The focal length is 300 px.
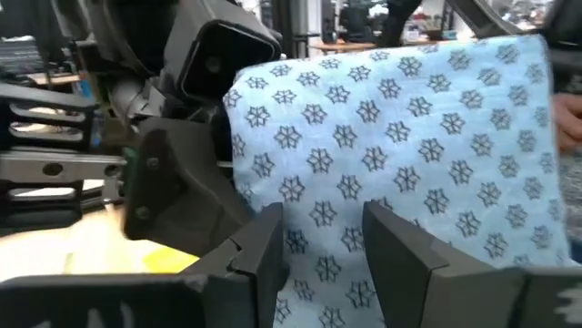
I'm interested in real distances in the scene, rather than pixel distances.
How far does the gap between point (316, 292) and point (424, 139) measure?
0.248 feet

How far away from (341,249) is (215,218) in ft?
0.16

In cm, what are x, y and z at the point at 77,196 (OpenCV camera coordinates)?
(-10.3, 1.4, 13.9)

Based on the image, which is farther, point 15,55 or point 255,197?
point 15,55

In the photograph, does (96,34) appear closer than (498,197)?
No

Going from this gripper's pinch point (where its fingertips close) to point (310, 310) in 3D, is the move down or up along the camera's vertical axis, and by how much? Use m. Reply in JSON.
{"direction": "down", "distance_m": 0.038}

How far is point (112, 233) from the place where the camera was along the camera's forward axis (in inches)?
19.78

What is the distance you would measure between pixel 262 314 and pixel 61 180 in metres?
0.11

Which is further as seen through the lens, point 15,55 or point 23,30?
point 23,30

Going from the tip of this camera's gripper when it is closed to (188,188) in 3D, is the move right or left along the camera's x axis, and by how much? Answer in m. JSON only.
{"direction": "left", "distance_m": 0.052}

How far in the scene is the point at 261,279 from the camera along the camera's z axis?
0.217 feet

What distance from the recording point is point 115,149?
0.433ft

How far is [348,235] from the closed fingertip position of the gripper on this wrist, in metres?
0.02

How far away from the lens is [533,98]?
0.416 ft

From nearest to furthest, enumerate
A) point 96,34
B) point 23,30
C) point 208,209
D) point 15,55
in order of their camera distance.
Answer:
1. point 208,209
2. point 96,34
3. point 15,55
4. point 23,30

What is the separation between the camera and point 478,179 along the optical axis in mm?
120

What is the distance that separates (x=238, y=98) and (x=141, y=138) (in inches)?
1.69

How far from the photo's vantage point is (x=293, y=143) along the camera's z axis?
0.393 ft

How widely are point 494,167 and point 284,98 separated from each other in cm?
9.2

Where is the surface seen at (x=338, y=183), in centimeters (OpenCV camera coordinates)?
(1.8, 0.7, 11.7)

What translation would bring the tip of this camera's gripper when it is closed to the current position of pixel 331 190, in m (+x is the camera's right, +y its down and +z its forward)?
(0.005, -0.009, 0.007)

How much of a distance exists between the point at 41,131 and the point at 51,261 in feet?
1.45

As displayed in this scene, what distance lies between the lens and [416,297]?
6.7cm

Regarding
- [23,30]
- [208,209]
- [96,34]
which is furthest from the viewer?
[23,30]

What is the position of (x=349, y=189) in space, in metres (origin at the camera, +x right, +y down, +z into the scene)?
(0.022, 0.009, 0.118)

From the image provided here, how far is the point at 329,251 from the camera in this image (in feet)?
0.38

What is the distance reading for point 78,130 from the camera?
0.429ft
